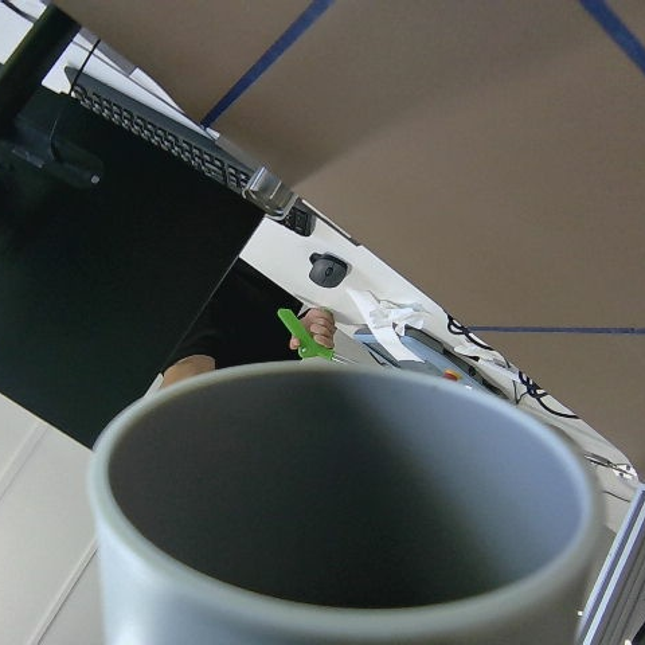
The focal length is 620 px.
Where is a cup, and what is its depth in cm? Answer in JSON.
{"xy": [281, 503], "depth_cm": 14.2}
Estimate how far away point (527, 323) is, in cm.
66.5
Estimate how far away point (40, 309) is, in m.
0.643
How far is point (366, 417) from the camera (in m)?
0.141
